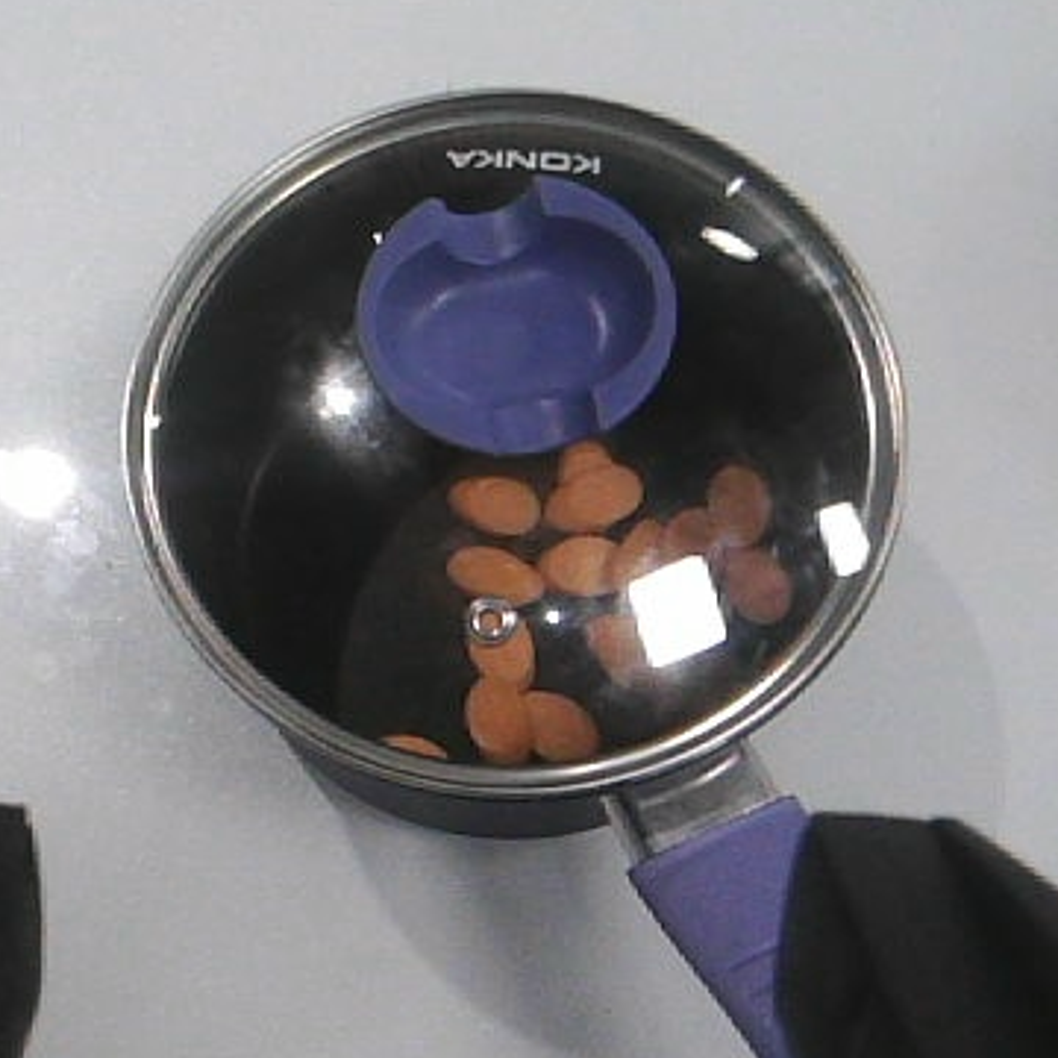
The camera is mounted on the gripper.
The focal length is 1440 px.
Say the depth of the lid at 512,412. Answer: The camera sees the lid at 512,412 at a depth of 0.269 m.
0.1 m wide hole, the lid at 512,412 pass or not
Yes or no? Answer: No.
